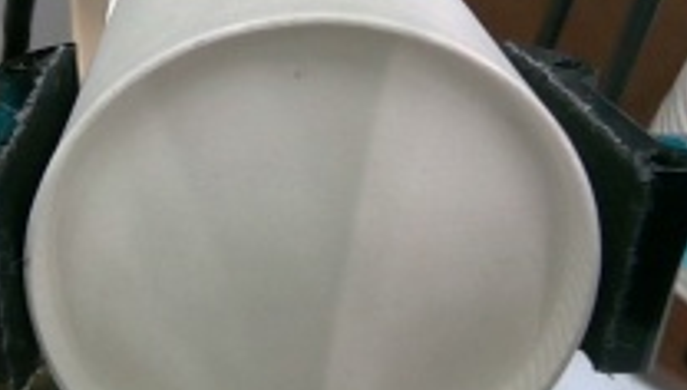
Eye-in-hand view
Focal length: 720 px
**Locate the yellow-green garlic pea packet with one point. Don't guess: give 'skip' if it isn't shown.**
skip

